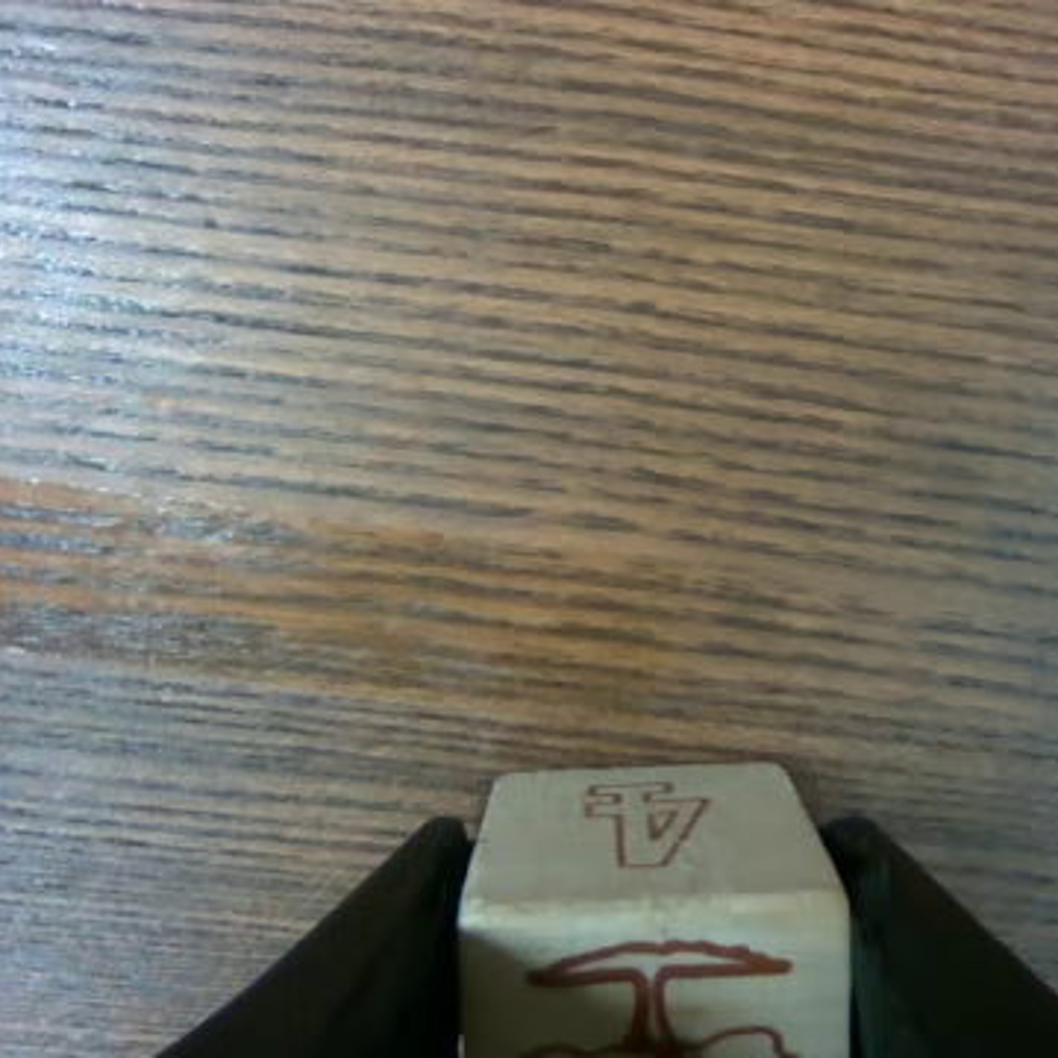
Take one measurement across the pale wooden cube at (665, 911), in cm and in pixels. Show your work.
True size ≈ 3.0 cm
Opposite edges: (459, 911), (847, 911)
Size in pixels = 847 - 459 = 388 px
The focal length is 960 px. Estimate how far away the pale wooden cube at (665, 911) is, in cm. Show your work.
Depth = focal length · true size / size in pixels = 960 · 3.0 / 388 = 7.4 cm
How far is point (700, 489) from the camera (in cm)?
9.9
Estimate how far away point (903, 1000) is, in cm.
6.7
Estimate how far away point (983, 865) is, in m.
0.106
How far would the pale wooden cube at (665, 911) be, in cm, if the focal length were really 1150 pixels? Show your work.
Depth = focal length · true size / size in pixels = 1150 · 3.0 / 388 = 8.9 cm
